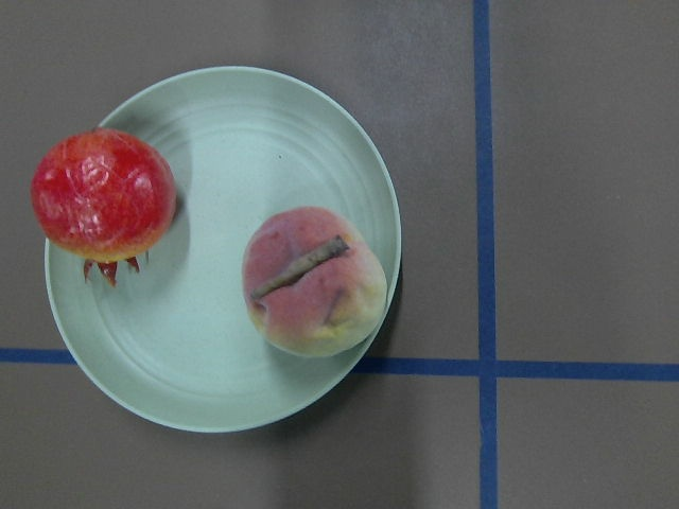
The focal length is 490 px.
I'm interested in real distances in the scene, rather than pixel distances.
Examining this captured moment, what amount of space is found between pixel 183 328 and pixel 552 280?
0.235 metres

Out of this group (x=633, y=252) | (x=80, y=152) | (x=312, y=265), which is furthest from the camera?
(x=633, y=252)

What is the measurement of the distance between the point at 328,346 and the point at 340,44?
208 mm

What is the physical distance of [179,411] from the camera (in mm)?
297

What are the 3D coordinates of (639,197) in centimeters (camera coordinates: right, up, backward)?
(18.1, 3.3, -29.4)

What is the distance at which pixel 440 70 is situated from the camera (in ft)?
1.052

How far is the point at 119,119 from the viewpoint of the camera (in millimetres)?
322

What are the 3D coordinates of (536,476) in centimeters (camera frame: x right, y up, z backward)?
(11.5, -13.1, -28.6)

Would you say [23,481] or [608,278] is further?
[23,481]

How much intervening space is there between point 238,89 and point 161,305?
151 mm

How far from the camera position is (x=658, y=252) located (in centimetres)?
29.0

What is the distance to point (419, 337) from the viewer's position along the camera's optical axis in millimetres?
304

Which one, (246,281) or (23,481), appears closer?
(246,281)

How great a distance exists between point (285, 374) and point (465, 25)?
0.833 feet

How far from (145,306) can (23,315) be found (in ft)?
0.320

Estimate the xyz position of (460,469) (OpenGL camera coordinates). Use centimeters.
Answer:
(7.2, -13.0, -29.2)

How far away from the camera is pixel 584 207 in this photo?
0.979ft

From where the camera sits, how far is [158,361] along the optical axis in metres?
0.317

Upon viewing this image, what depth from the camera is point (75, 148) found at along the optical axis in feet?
0.883

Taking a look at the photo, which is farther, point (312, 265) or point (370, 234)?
point (370, 234)

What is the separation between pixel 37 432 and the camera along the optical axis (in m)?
0.335

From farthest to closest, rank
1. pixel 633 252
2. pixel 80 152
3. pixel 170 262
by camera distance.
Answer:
pixel 170 262 → pixel 633 252 → pixel 80 152

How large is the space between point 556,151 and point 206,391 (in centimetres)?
26.6
